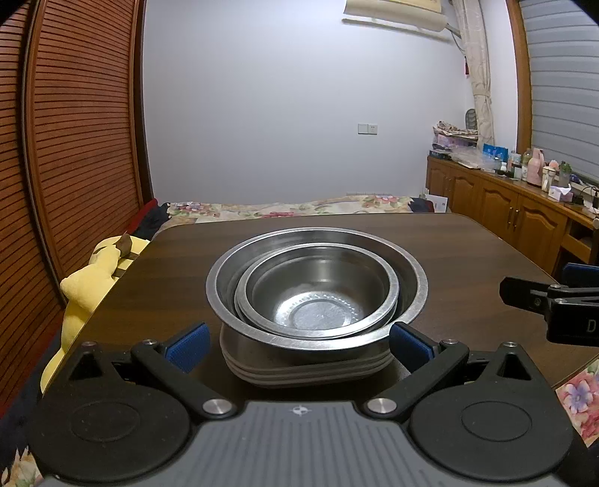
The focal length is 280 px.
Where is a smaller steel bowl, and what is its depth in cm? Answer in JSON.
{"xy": [325, 290], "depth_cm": 27.1}
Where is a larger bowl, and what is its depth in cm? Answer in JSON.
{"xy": [227, 269], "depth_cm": 22.9}
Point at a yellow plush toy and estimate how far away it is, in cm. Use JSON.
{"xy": [86, 286], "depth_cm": 41.4}
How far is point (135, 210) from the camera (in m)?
1.122
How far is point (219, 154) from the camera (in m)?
2.040
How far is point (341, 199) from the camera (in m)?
1.546
